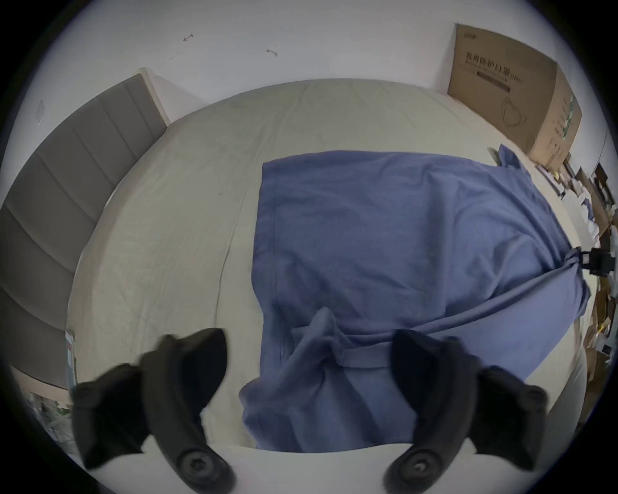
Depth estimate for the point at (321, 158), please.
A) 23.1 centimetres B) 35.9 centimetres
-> A) 23.1 centimetres
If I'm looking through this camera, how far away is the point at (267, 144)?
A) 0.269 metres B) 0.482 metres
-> A) 0.269 metres
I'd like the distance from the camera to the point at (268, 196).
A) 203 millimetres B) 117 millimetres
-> A) 203 millimetres
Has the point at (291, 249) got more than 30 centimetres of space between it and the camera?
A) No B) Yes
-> A) No
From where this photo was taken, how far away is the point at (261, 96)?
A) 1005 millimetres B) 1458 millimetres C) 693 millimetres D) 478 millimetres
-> D) 478 millimetres
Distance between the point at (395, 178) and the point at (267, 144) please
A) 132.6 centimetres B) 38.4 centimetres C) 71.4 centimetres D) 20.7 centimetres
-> D) 20.7 centimetres
